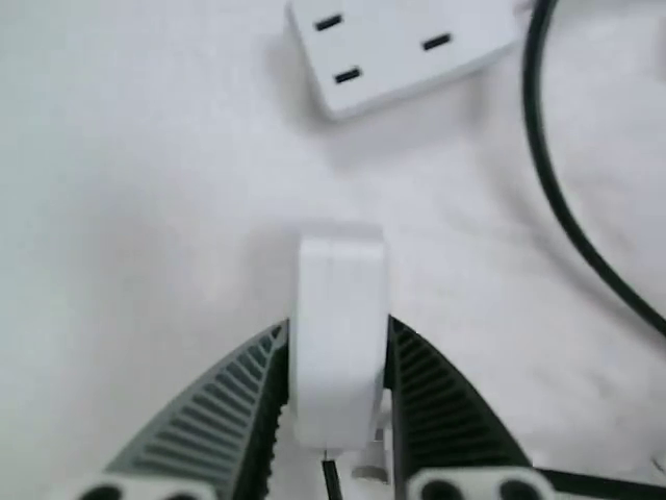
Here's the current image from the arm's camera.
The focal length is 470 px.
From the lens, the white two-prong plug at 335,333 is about 10.8cm away.
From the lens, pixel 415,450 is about 8.5cm away.
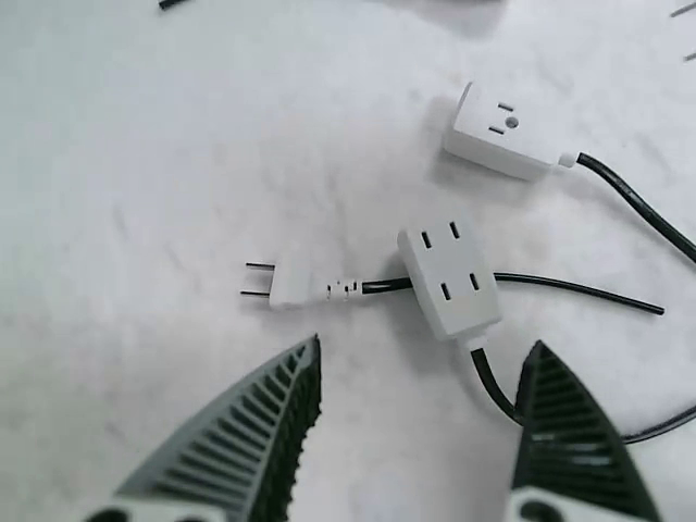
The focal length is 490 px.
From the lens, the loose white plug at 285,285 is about 19.8cm away.
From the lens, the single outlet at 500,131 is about 20.4cm away.
